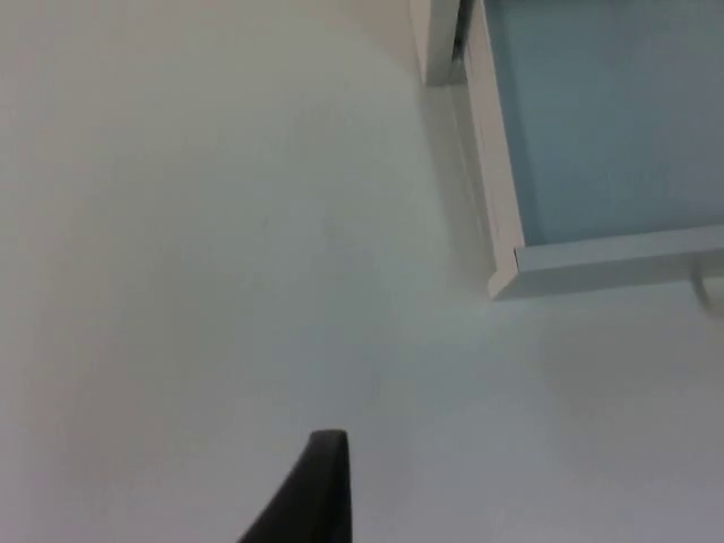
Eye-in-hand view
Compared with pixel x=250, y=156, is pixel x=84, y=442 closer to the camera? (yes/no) yes
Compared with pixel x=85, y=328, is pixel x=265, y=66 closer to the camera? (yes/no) no
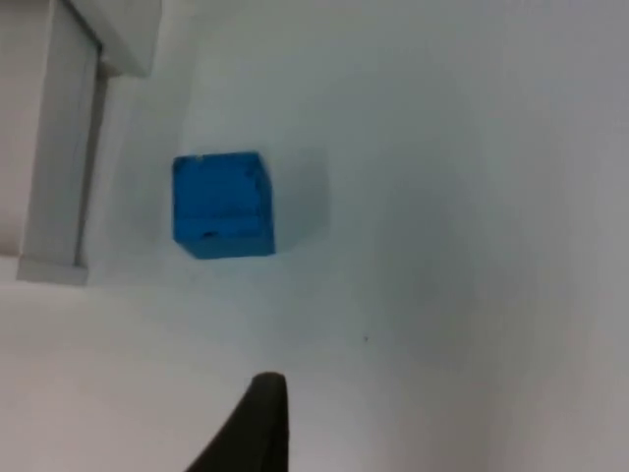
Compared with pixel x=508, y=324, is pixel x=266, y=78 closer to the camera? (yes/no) no
